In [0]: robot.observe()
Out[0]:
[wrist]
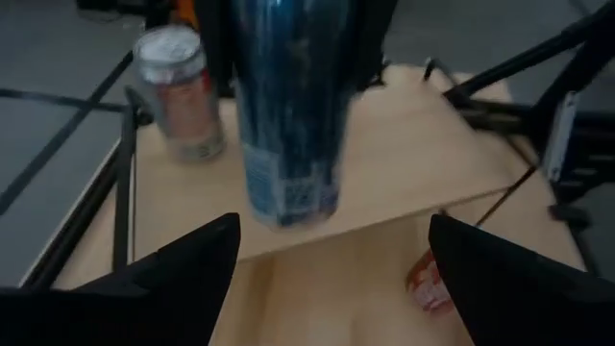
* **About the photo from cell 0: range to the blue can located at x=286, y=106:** 0.117 metres.
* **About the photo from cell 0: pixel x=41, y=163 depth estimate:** 1.586 metres.
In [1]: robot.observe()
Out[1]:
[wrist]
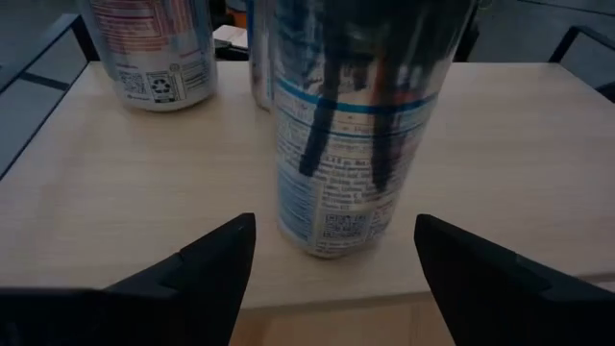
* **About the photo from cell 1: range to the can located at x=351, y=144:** 0.084 metres.
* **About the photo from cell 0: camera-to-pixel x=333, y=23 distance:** 0.104 metres.
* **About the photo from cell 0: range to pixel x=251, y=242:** 0.288 metres.
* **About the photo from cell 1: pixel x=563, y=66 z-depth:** 0.285 metres.
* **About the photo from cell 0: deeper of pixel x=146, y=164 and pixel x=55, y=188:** Pixel x=55, y=188.
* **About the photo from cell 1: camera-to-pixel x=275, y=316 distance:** 0.126 metres.
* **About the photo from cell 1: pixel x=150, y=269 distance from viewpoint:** 0.066 metres.
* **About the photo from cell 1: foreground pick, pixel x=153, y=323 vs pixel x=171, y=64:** Pixel x=153, y=323.
